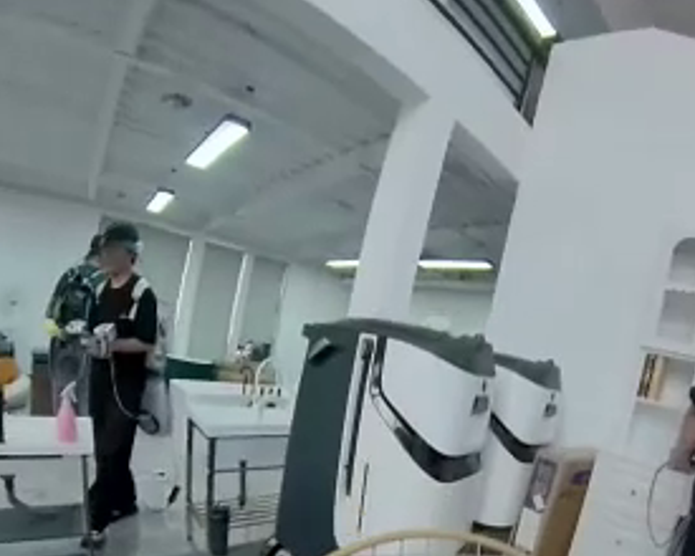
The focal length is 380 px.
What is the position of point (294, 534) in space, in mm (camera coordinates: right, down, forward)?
(-265, 929, 1289)

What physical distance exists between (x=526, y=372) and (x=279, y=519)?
125.6 cm

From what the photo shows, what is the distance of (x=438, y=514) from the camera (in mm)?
1065

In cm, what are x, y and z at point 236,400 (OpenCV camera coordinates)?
(-108.0, 107.5, 363.7)

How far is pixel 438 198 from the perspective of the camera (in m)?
3.98

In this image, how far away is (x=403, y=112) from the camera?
2.32m

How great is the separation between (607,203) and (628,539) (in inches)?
73.40

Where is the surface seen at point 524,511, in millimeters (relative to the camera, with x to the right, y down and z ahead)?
(710, 975, 1292)

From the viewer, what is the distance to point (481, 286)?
15.395 ft

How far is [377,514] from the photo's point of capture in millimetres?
1096

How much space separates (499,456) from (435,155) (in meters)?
1.64

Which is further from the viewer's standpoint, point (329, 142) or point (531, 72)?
point (329, 142)

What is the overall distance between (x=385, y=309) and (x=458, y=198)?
7.366ft

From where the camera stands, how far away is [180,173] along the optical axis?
16.553 feet

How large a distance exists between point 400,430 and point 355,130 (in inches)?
105.48

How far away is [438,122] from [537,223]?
0.88 m

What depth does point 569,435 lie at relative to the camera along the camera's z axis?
169.0 centimetres

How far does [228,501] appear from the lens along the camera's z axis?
6.392ft

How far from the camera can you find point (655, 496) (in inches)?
36.77

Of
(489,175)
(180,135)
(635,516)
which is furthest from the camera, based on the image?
(180,135)

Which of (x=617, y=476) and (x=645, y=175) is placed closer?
(x=617, y=476)

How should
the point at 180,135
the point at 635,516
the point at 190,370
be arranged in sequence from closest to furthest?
the point at 635,516, the point at 180,135, the point at 190,370

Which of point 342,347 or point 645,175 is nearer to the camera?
point 342,347
